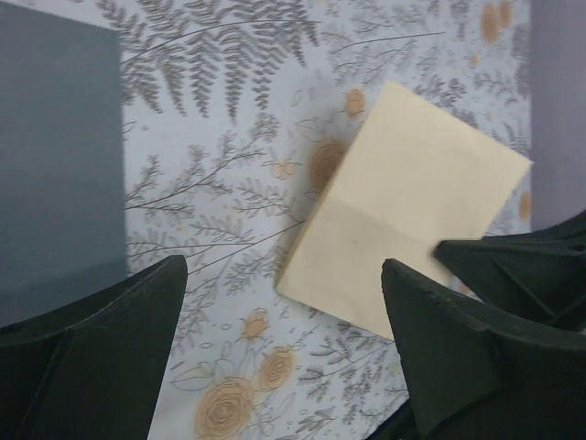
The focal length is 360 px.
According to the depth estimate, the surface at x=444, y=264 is 231 millimeters from the camera.
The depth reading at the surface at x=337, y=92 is 254 millimeters.
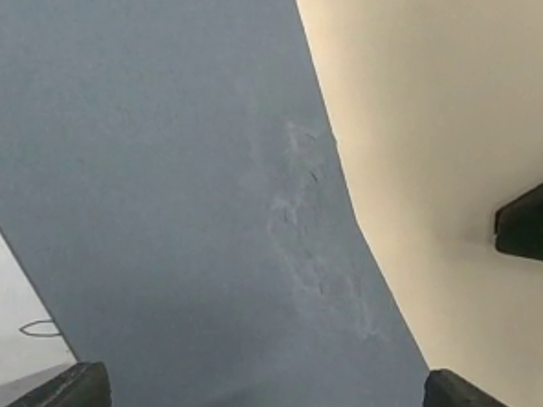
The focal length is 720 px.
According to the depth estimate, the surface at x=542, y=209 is 179 millimeters from the camera.
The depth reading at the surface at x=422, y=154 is 187 millimeters.
